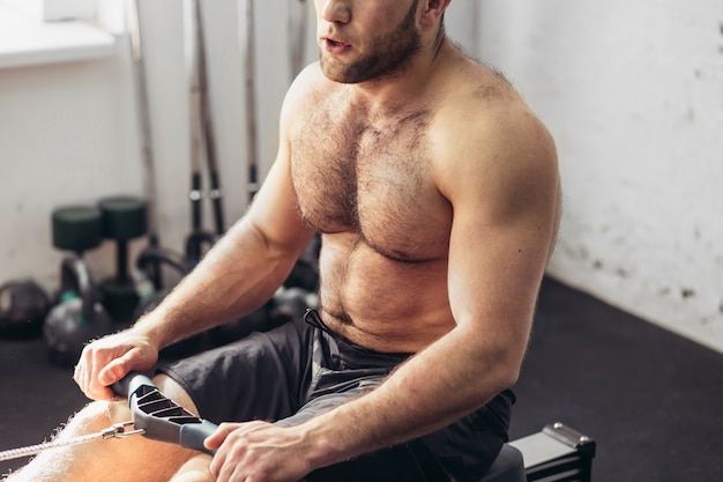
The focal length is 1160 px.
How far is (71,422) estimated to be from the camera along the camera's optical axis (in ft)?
5.71

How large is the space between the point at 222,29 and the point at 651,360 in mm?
1623

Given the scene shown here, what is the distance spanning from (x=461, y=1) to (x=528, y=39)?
0.28 metres

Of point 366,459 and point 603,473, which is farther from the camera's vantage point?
point 603,473

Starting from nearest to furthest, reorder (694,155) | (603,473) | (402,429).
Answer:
1. (402,429)
2. (603,473)
3. (694,155)

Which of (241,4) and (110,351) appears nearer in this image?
(110,351)

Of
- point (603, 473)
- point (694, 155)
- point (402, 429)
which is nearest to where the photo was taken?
point (402, 429)

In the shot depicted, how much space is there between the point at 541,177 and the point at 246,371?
1.94ft

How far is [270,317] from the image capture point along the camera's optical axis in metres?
3.40

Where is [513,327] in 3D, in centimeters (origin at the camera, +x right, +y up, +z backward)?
(21, -12, -161)

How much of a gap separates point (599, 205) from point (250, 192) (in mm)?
1112

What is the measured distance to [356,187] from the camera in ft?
6.06

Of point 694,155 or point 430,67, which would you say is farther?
point 694,155

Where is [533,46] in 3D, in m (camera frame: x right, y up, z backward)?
(0.56, 0.63, -3.79)

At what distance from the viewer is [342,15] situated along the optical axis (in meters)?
1.66

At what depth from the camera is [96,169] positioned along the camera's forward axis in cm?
353

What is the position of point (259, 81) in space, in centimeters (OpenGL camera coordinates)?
(-32, 51, -369)

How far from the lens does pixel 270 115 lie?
3740 mm

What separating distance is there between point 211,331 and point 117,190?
57 centimetres

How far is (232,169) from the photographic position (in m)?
3.76

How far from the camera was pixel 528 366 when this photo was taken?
10.9 feet

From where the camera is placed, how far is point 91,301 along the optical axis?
327 centimetres

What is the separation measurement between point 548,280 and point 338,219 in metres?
2.14
